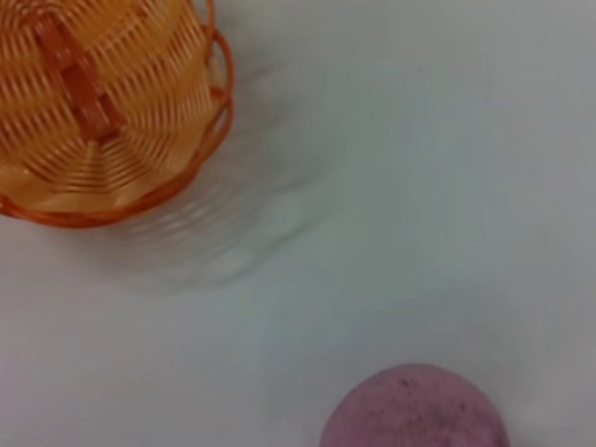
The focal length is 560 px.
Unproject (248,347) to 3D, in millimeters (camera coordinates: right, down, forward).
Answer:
(-22, 48, 222)

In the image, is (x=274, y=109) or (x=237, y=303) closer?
(x=237, y=303)

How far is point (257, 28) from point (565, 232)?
0.574 ft

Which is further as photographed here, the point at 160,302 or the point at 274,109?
the point at 274,109

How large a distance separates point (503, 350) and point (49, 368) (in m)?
0.176

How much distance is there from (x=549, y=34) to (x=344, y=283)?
0.177 meters

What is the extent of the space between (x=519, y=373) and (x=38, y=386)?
7.25 inches

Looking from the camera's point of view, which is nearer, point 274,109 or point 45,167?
point 45,167

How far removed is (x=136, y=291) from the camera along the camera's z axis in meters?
0.227

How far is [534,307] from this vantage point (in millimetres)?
237

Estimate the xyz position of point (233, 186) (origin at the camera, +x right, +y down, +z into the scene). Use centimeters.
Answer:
(-3.1, -1.7, 24.9)

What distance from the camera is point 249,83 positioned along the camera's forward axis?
0.270 m

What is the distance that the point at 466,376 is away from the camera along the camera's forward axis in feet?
0.733

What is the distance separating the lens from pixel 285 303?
0.754 ft

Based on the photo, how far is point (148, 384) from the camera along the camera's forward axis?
214 mm

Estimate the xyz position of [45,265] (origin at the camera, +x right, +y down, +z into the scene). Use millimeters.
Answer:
(-104, 16, 229)

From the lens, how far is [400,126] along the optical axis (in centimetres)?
26.7

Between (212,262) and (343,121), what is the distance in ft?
0.299

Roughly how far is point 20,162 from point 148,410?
11.2 cm

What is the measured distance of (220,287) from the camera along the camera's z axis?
0.230 m

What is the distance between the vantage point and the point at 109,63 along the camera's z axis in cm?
25.7
